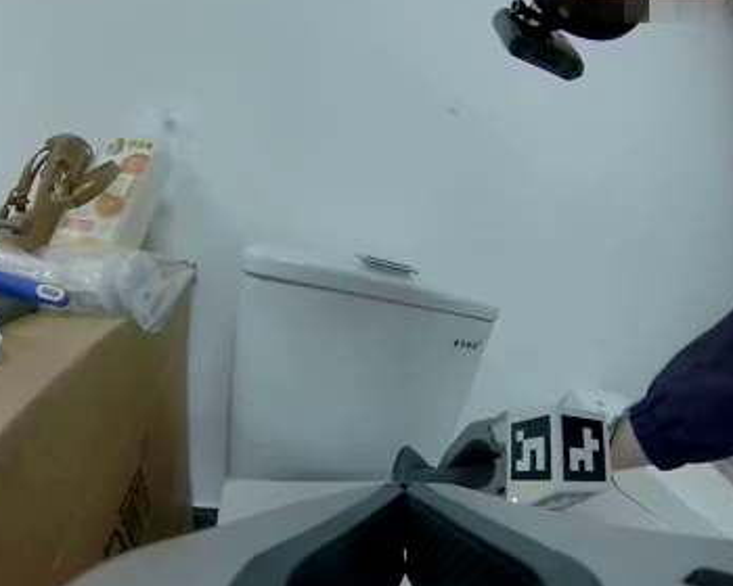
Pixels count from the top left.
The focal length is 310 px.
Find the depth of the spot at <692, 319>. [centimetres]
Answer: About 84.8 cm
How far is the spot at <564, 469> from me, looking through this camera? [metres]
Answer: About 0.175 m
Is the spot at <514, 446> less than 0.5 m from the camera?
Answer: Yes
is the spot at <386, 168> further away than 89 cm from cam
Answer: No
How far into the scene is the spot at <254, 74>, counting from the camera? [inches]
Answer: About 18.8 in
